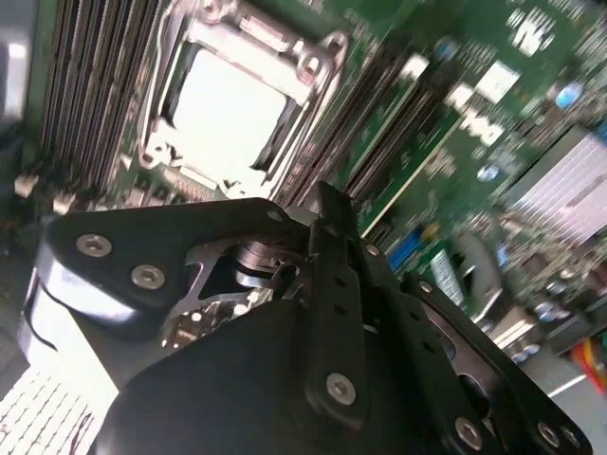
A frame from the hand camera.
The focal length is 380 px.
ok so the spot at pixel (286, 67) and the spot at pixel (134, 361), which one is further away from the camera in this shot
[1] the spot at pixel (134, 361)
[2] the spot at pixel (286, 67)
2
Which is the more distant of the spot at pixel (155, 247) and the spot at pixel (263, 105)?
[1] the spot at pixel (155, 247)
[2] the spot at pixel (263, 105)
2
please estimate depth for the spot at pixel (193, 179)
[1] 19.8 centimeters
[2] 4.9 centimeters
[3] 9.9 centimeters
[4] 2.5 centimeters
1
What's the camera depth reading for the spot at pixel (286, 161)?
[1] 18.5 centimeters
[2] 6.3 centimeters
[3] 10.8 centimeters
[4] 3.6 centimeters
1
